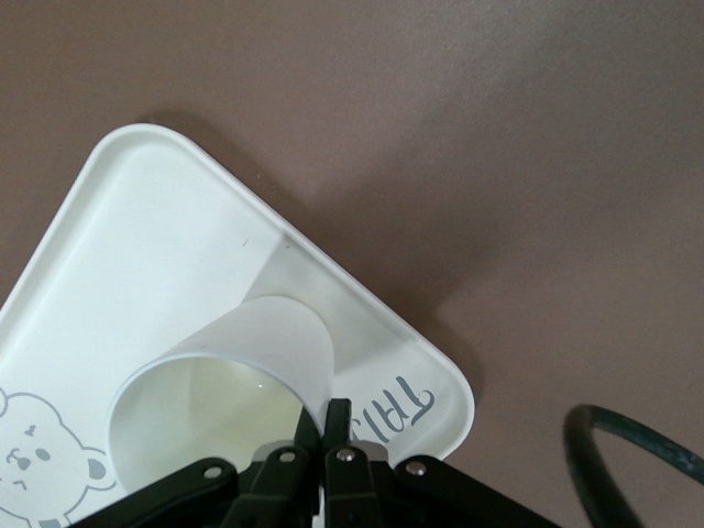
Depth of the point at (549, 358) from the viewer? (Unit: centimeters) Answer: The point at (549, 358) sits about 20.4 cm away.
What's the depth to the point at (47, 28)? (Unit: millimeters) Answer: 191 mm.
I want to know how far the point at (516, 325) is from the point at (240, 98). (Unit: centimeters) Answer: About 16.5 cm apart.
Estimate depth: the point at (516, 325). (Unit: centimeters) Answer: I'd say 20.1 cm.
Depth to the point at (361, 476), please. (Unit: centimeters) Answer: It's 10.6 cm away.
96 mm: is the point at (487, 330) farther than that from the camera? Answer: yes
